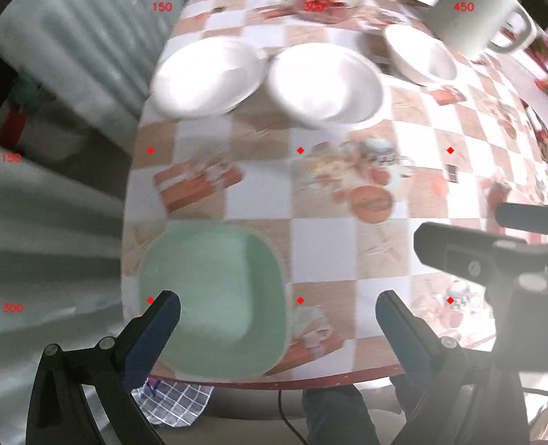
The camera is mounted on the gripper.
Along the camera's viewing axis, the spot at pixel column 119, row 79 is 0.514 m out.
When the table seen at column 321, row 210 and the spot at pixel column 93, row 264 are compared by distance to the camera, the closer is the table seen at column 321, row 210.
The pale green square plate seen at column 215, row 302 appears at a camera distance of 0.213 m.
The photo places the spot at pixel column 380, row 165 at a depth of 0.237 m.
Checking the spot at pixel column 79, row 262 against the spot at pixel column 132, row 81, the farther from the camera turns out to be the spot at pixel column 132, row 81.
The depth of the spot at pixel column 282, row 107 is 0.200 m.
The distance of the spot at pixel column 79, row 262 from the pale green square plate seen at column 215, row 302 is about 0.482 m.
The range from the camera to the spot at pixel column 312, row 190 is 0.235 m.
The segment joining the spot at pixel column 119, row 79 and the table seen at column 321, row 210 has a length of 0.752 m.
